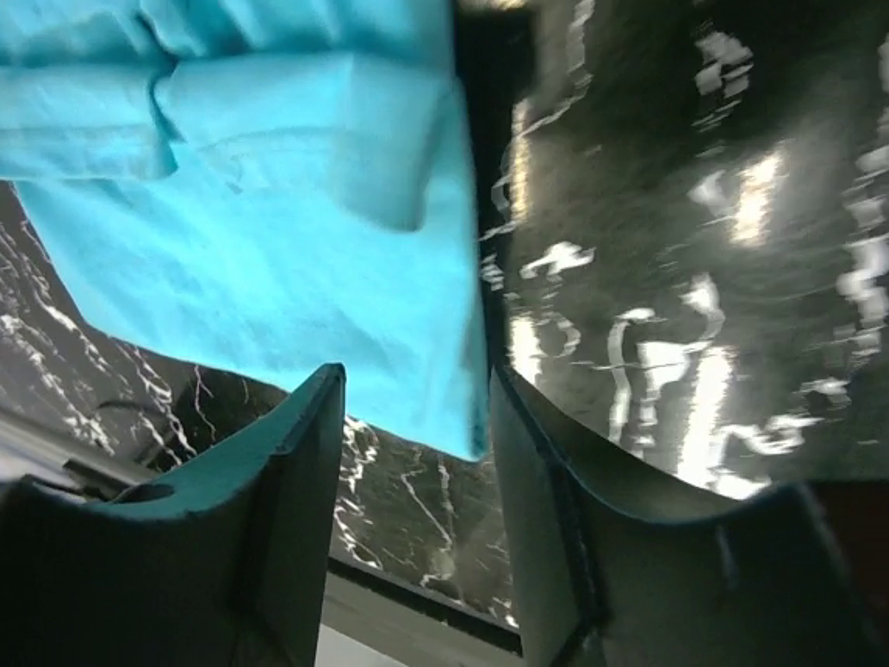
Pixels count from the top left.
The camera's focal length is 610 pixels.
gripper tip distance to the blue cloth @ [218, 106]: 10 cm
